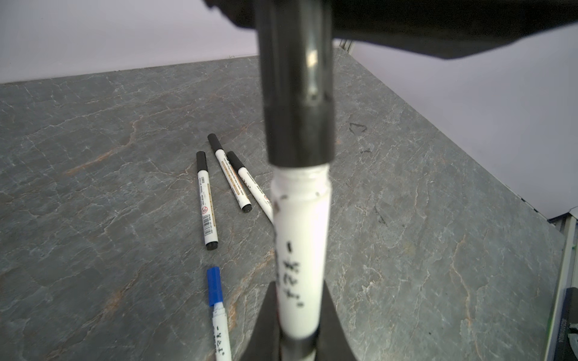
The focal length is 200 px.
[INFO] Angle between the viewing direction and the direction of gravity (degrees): 37°
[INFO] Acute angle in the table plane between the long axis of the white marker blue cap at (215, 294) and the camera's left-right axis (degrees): 71°
